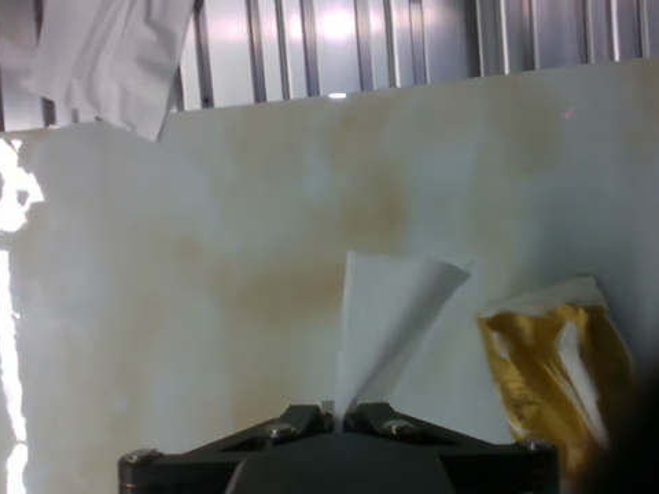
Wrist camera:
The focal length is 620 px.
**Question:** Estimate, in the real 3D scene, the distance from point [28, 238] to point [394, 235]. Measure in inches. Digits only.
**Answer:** 10.7

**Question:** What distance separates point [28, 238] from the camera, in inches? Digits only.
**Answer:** 18.5

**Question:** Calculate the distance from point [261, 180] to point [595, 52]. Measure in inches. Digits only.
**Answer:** 10.1

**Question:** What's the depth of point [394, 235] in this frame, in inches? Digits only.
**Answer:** 17.8

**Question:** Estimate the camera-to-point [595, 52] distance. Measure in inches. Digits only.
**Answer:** 17.3

